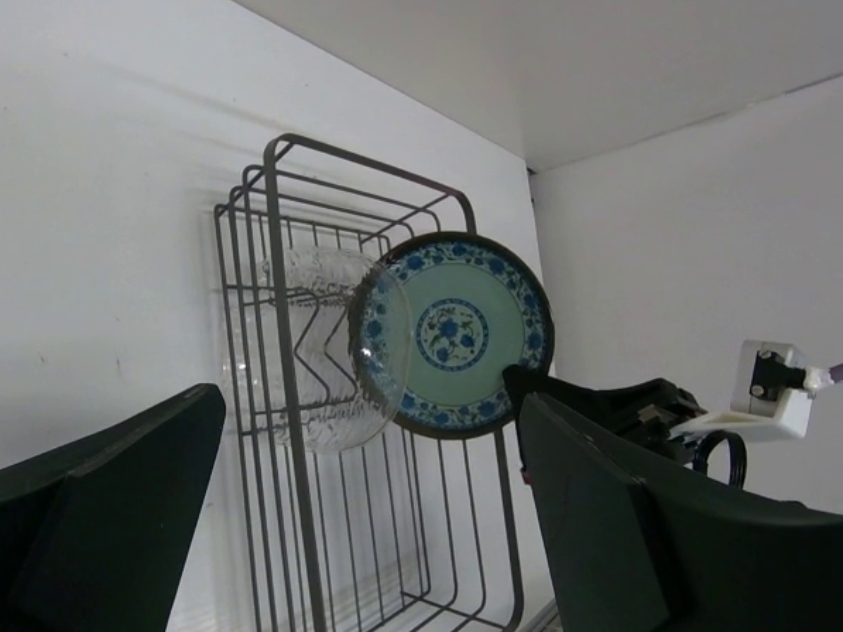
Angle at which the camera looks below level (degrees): 34
